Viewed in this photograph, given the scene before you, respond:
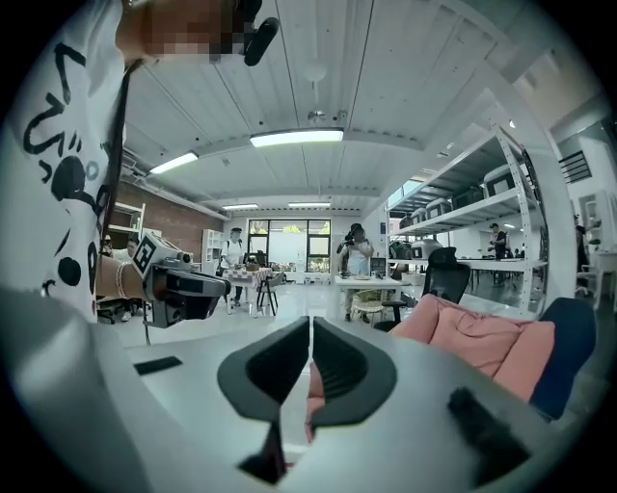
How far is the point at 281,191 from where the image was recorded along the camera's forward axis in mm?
3749

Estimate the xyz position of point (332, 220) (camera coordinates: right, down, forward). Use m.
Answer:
(0.687, -0.886, 4.904)

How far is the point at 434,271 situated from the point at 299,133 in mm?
2060

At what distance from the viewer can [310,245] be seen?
4824 millimetres

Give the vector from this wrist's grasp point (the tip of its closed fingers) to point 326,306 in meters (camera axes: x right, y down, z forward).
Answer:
(0.322, 1.277, 2.964)

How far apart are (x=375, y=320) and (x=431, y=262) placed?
1468mm

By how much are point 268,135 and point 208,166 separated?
1986mm

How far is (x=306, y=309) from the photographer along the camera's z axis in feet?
9.535

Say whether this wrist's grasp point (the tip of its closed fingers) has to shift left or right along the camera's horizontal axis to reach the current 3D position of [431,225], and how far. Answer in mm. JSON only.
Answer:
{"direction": "right", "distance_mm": 1325}

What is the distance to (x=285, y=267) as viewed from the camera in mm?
4840

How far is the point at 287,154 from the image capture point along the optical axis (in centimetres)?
239.3

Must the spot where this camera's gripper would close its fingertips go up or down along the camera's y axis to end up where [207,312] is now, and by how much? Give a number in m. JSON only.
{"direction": "down", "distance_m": 0.076}

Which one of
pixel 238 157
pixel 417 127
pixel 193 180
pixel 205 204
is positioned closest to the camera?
pixel 417 127

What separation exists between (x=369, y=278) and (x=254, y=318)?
1.993 m

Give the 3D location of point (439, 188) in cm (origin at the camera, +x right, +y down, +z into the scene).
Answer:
(146.3, -67.6, 128.8)

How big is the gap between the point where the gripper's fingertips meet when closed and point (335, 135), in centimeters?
201.7

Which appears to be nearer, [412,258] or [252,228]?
[412,258]

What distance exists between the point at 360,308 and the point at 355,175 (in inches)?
111.19

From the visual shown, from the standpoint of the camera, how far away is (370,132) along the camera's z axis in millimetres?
1763

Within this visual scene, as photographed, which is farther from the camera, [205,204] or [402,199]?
[205,204]

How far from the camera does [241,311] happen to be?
2.441 m

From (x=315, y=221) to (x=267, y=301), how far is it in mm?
2956

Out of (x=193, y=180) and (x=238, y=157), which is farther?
(x=193, y=180)

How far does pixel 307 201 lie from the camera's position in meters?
4.253

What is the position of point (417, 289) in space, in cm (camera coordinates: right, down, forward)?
(141.6, 57.2, 165.3)

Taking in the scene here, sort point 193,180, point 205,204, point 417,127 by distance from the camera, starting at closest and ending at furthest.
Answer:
point 417,127 < point 193,180 < point 205,204

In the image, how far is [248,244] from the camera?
16.119ft
